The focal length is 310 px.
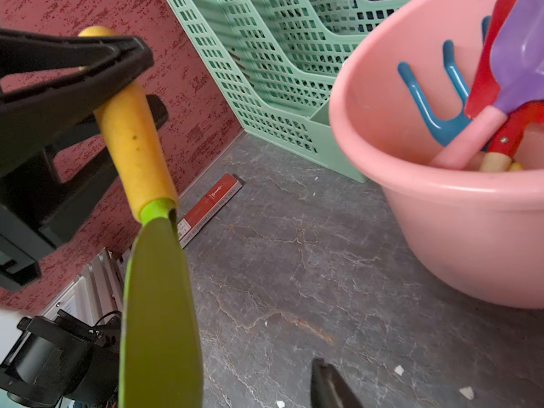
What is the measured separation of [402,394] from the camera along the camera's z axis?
0.269m

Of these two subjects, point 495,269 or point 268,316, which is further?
point 268,316

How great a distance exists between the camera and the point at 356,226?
15.36 inches

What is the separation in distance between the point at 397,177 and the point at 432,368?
188mm

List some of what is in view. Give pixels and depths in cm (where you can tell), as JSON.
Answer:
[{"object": "green blade", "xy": [160, 343]}, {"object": "blue fork-rake", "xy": [428, 109], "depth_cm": 29.0}]

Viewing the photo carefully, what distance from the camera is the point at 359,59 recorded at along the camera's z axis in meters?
0.261

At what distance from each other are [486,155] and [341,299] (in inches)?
7.14

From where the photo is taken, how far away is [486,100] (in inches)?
10.50

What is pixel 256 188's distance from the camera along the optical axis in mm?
526

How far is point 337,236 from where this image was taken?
39.3 centimetres

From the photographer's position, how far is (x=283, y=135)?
52.9 cm

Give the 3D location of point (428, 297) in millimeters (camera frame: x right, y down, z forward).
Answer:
(146, 82, 307)

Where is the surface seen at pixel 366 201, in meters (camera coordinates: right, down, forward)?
(0.118, -0.003, 0.406)

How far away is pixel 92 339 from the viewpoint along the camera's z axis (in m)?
0.363

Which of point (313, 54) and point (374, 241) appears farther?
point (313, 54)

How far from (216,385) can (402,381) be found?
194 mm

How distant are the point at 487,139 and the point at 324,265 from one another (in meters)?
0.196

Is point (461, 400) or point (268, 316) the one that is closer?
point (461, 400)
